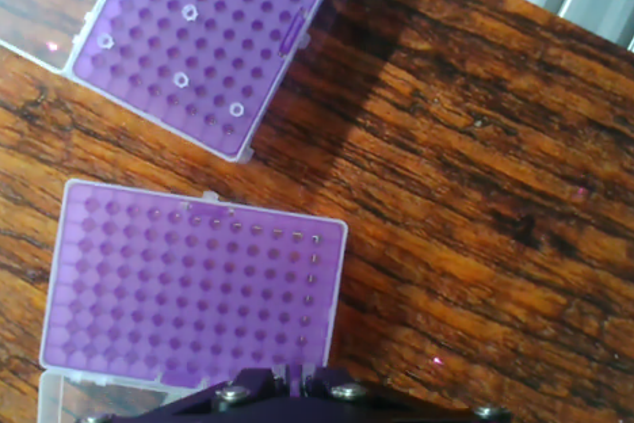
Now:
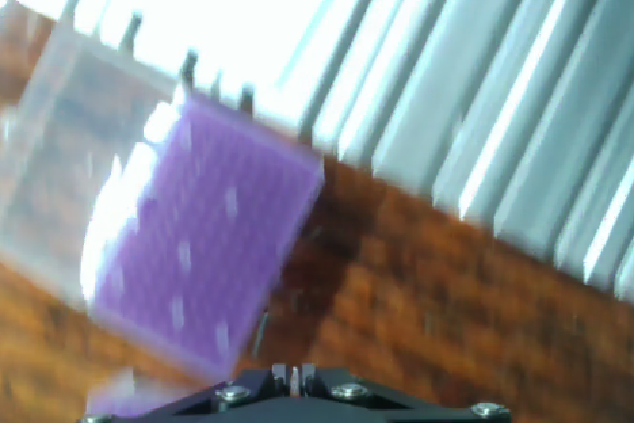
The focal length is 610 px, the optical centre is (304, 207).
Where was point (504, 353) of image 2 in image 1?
[571, 163]
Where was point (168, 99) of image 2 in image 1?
out of view
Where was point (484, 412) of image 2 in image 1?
on the gripper
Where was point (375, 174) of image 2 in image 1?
out of view
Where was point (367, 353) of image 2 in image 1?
[407, 165]
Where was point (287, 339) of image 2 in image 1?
[310, 149]
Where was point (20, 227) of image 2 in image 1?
out of view
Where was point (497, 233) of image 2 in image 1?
[564, 20]
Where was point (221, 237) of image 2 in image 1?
out of view
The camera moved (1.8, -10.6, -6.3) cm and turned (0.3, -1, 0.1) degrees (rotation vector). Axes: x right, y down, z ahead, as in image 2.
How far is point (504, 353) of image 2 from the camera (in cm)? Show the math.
Match in image 1: (571, 163)
Lens distortion: small
With the camera's turn undone = (571, 163) rotated by (-0.3, 1, -0.1) degrees = (584, 165)
Shift in y = 165 - 353 = -188 px
Pixels from centre = 165 - 207 = -42 px
Depth = (focal length · move down - pixels from centre · move ahead) / shift = (610 · (-10.6) - (-42) · (-6.3)) / (-188) = (-6466 - 264.6) / (-188) = -6730.6 / (-188) = 35.8 cm
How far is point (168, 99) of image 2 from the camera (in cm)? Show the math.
Match in image 1: out of view, so can't triangulate
Depth ≈ 36.7 cm
